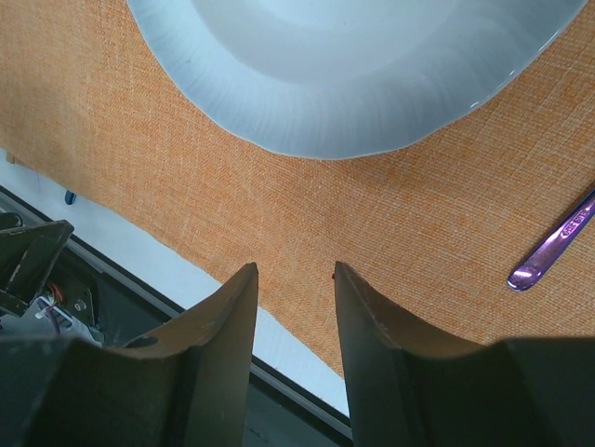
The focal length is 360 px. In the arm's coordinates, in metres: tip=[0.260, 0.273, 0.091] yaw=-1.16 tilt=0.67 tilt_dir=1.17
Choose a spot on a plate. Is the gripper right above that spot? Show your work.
Plate: at (325, 79)
Spot straight below the gripper: (356, 214)
Offset right in the image ≈ -0.011 m
Offset up in the image ≈ 0.072 m
Image right, in the arm's axes = (cos(yaw), sin(yaw)) = (cos(-1.16), sin(-1.16)) = (0.399, -0.917)
Image up, in the arm's axes = (-sin(yaw), cos(yaw)) = (0.917, 0.399)
Move = offset right × image right + offset up × image up = -0.011 × (0.399, -0.917) + 0.072 × (0.917, 0.399) = (0.062, 0.039) m
Target = tip + move = (0.260, 0.273) + (0.062, 0.039) = (0.322, 0.312) m
Distance to move = √(0.062² + 0.039²) = 0.073 m
Lined up (within 0.02 m)? 0.073 ≥ 0.02, so no
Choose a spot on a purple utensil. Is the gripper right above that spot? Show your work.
Purple utensil: at (534, 267)
Spot straight below the gripper: (356, 214)
Offset right in the image ≈ 0.091 m
Offset up in the image ≈ -0.012 m
Image right, in the arm's axes = (cos(yaw), sin(yaw)) = (cos(-1.16), sin(-1.16)) = (0.399, -0.917)
Image up, in the arm's axes = (-sin(yaw), cos(yaw)) = (0.917, 0.399)
Move = offset right × image right + offset up × image up = 0.091 × (0.399, -0.917) + (-0.012) × (0.917, 0.399) = (0.025, -0.088) m
Target = tip + move = (0.260, 0.273) + (0.025, -0.088) = (0.285, 0.185) m
Distance to move = √(0.025² + (-0.088)²) = 0.091 m
Lined up (within 0.02 m)? 0.091 ≥ 0.02, so no
